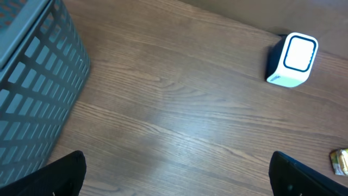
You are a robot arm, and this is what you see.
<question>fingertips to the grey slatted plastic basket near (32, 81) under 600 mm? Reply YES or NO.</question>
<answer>YES</answer>
